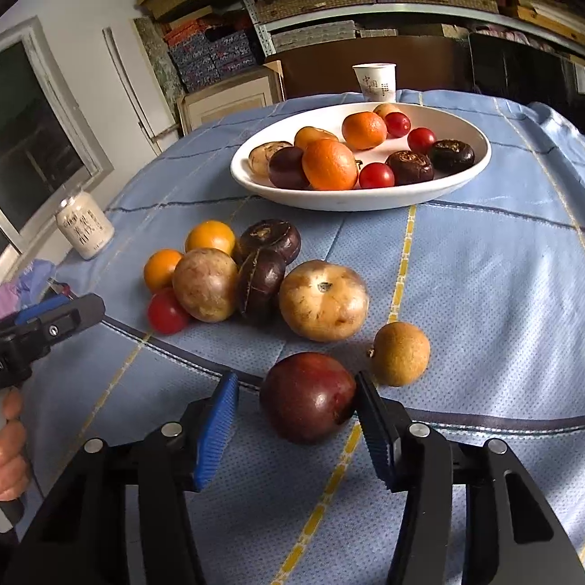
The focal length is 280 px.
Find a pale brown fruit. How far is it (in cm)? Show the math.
Pixel: (323, 300)
Endpoints: (279, 291), (367, 312)
Apparent span = sqrt((367 - 279)^2 + (312 - 291)^2) = 90 px
Actual span: about 4.3 cm
Distance from the camera = focal length * actual span / apparent span = 280 * 4.3 / 90 = 13.4 cm
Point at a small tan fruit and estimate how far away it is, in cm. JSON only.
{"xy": [400, 354], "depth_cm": 10.7}
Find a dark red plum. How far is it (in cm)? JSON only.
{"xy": [309, 396], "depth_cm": 9.5}
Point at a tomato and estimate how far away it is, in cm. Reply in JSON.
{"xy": [167, 312], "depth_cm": 16.0}
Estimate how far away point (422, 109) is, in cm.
24.8
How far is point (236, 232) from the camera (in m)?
0.22
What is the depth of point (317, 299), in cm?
12.6
